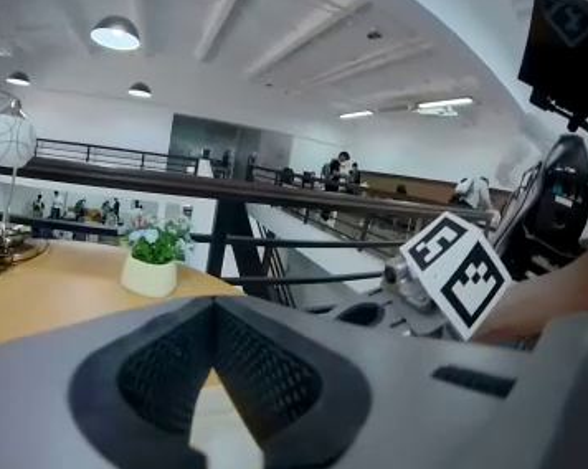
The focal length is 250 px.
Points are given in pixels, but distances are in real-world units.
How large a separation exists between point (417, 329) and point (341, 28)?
4300 millimetres

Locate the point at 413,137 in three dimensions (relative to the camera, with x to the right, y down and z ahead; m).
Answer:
(2.757, -1.991, 5.367)

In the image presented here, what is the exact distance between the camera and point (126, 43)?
1.527 meters

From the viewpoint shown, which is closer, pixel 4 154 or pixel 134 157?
pixel 4 154

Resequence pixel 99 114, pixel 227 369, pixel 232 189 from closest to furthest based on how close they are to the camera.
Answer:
1. pixel 227 369
2. pixel 232 189
3. pixel 99 114

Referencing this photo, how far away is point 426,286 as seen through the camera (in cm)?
22.0

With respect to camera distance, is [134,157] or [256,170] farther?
[256,170]

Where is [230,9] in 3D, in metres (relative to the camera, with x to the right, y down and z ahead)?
(-0.724, -3.388, 2.736)

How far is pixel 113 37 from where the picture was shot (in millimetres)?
1384

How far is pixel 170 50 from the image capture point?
3.766 meters

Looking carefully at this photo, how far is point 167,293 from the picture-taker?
50.1 centimetres

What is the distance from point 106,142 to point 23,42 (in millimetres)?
2944

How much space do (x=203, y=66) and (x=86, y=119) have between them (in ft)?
10.109

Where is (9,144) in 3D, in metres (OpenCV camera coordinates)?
(-0.525, -0.146, 0.246)

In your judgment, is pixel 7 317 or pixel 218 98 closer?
pixel 7 317

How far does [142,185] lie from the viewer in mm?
696

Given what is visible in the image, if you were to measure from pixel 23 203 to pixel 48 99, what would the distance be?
8.595ft

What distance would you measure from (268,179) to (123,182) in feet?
19.093

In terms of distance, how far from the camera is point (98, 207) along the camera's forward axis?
14.536 feet

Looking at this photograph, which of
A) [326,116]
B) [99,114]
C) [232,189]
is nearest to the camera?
[232,189]

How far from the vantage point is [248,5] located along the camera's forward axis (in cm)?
271.8

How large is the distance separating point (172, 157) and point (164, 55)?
2.458 metres

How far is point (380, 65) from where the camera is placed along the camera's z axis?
388.4 cm
